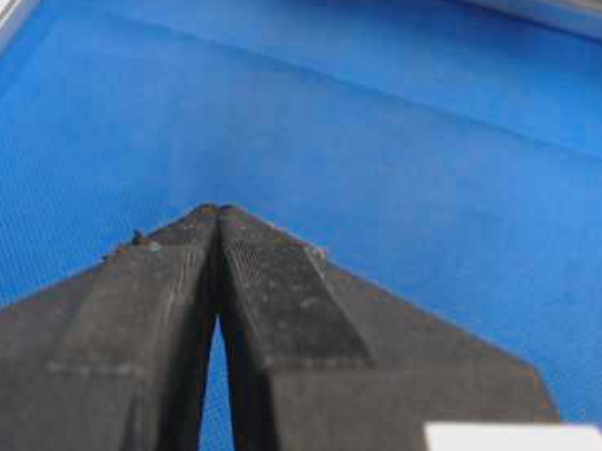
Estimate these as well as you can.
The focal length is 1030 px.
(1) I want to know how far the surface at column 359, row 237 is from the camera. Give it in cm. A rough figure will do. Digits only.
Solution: 27
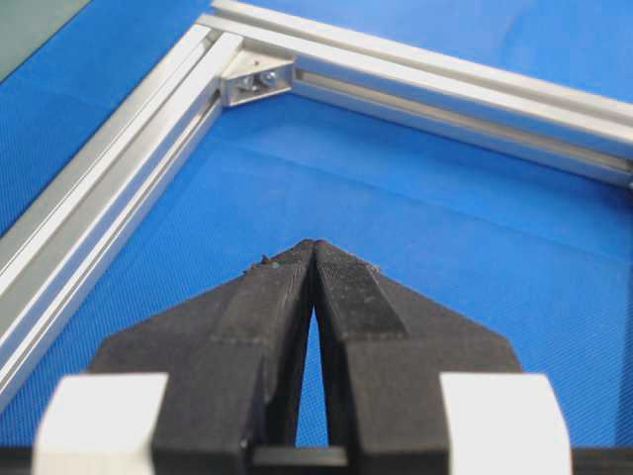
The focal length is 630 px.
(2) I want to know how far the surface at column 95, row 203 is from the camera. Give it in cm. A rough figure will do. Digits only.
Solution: 26
